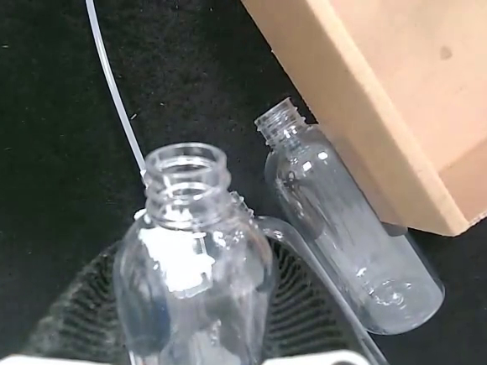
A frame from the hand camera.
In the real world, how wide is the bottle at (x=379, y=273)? 3.0 cm.
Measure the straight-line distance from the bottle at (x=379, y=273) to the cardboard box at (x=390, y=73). 9.9 cm.
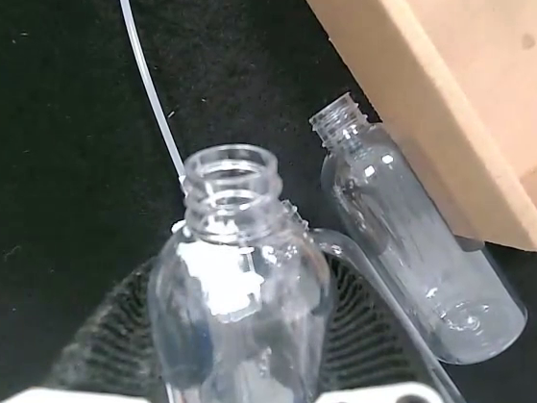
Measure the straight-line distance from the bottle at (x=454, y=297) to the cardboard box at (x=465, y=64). 10.2 cm.
